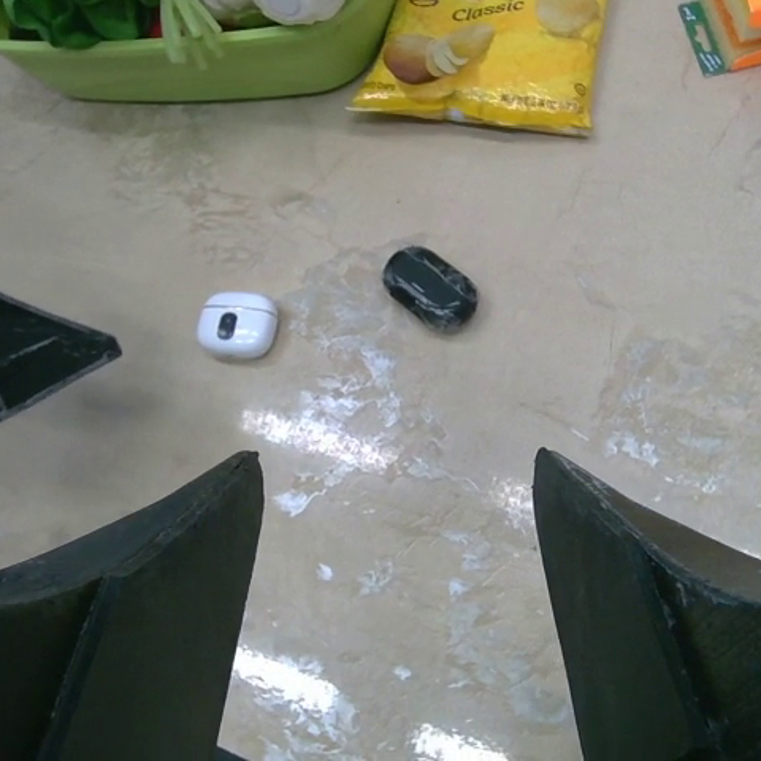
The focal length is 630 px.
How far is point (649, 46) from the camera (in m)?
0.44
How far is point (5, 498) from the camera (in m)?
0.42
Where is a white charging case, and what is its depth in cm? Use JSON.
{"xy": [238, 324], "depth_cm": 40.3}
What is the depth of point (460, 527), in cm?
35.6
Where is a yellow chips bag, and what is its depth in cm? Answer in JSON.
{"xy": [506, 64], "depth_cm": 42.1}
